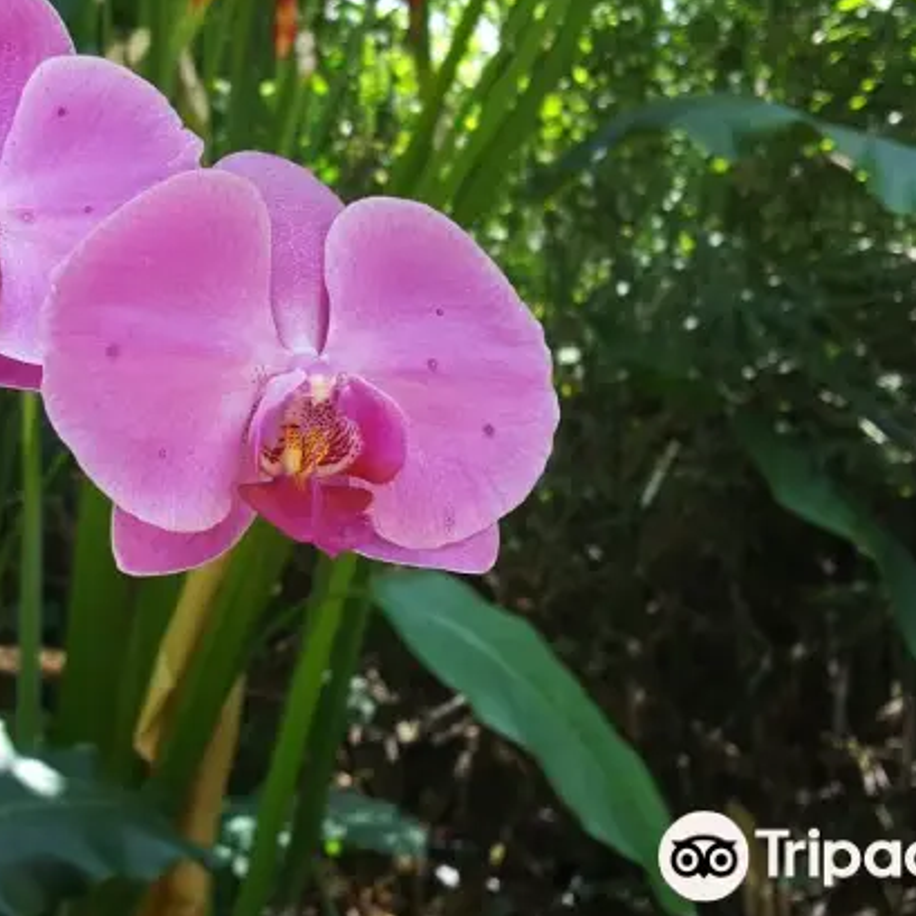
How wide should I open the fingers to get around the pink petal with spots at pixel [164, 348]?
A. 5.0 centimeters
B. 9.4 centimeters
A
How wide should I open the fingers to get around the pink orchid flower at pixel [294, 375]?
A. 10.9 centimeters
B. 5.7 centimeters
A
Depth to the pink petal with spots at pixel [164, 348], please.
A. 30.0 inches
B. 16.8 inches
B
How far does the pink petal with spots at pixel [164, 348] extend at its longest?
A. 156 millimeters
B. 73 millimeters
B
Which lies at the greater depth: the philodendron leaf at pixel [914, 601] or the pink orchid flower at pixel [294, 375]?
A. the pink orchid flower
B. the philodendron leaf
B
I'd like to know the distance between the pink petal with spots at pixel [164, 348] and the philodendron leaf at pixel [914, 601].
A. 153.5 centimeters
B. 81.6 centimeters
B
